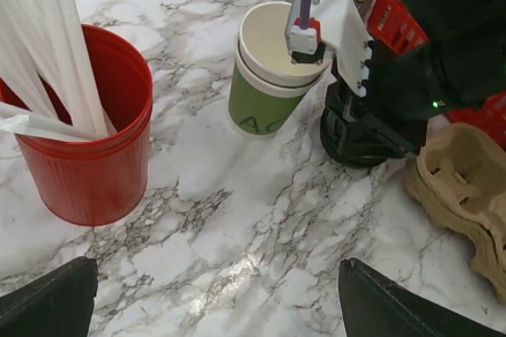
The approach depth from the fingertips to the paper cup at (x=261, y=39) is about thirty centimetres.
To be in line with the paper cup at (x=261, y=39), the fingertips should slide three centimetres right.
